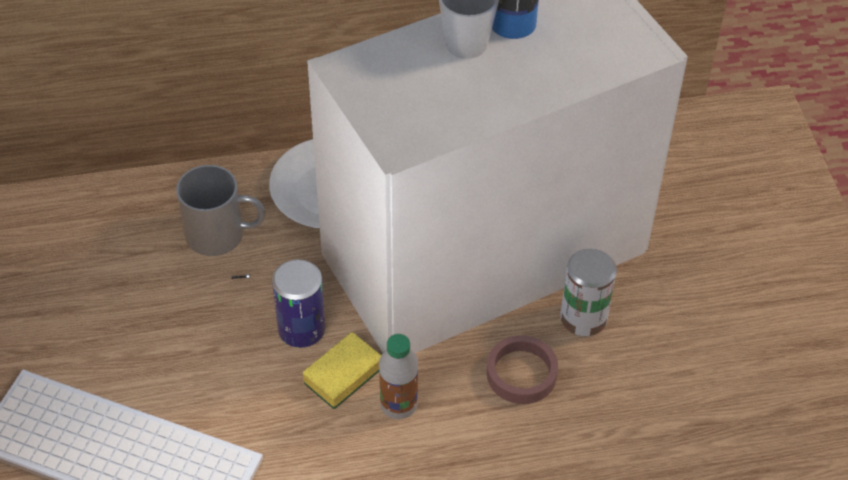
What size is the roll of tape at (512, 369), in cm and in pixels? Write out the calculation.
Physical size ≈ 9.4 cm
Edges: (487, 369), (557, 369)
Apparent size = 557 − 487 = 70 px
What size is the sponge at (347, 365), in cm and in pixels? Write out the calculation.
Physical size ≈ 9.9 cm
Edges: (315, 393), (370, 346)
Apparent size = √((370 − 315)² + (393 − 346)²) = 72 px
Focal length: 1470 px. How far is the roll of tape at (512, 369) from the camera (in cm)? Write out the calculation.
Depth = focal length × physical size / apparent size = 1470 × 9.4 / 70 = 197.4 cm
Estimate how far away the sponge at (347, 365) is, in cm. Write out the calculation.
Depth = focal length × physical size / apparent size = 1470 × 9.9 / 72 = 202.1 cm
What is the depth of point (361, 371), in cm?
197.5
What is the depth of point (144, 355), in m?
2.023
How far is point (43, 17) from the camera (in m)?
2.374
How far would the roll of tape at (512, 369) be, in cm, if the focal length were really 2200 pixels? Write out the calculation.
Depth = focal length × physical size / apparent size = 2200 × 9.4 / 70 = 295.4 cm
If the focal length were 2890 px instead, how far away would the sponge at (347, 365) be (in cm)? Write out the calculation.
Depth = focal length × physical size / apparent size = 2890 × 9.9 / 72 = 397.4 cm
